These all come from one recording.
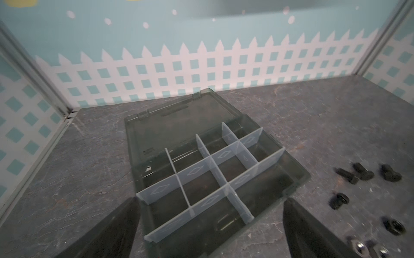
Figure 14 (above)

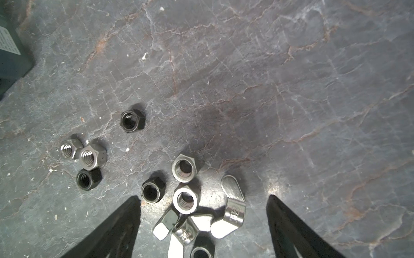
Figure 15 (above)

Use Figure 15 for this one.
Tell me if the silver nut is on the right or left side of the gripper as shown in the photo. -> Left.
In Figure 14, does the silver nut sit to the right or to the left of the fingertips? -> Right.
